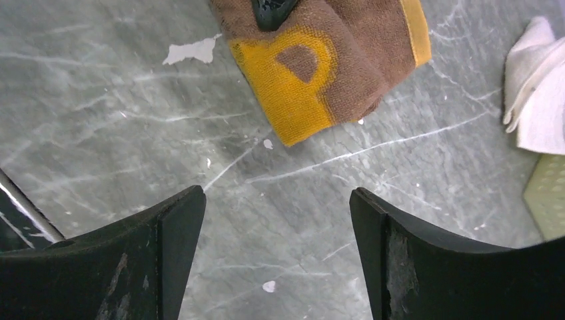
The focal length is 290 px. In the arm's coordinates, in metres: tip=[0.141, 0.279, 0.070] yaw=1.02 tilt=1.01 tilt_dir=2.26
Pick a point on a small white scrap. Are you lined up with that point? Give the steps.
Small white scrap: pixel (269, 286)
Going straight down, the gripper lands at: (238, 189)
Gap right in the picture ~ 0.025 m
Gap up in the picture ~ -0.073 m
Picture right, in the arm's axes = (cos(yaw), sin(yaw)) = (cos(1.02), sin(1.02)) = (0.523, 0.852)
Picture up, in the arm's axes = (-sin(yaw), cos(yaw)) = (-0.852, 0.523)
Move = gap right * picture right + gap up * picture up = 0.025 * (0.523, 0.852) + (-0.073) * (-0.852, 0.523) = (0.075, -0.017) m
Goal = tip + move = (0.141, 0.279) + (0.075, -0.017) = (0.216, 0.262) m
Length of the move = sqrt(0.075**2 + (-0.017)**2) = 0.077 m
Lined up (within 0.02 m)? 0.077 >= 0.02, so no
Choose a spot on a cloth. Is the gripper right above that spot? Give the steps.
Cloth: pixel (534, 83)
Going straight down, the gripper lands at: (238, 189)
Gap right in the picture ~ 0.347 m
Gap up in the picture ~ 0.118 m
Picture right, in the arm's axes = (cos(yaw), sin(yaw)) = (cos(1.02), sin(1.02)) = (0.523, 0.852)
Picture up, in the arm's axes = (-sin(yaw), cos(yaw)) = (-0.852, 0.523)
Move = gap right * picture right + gap up * picture up = 0.347 * (0.523, 0.852) + 0.118 * (-0.852, 0.523) = (0.081, 0.357) m
Goal = tip + move = (0.141, 0.279) + (0.081, 0.357) = (0.222, 0.636) m
Length of the move = sqrt(0.081**2 + 0.357**2) = 0.366 m
Lined up (within 0.02 m)? 0.366 >= 0.02, so no
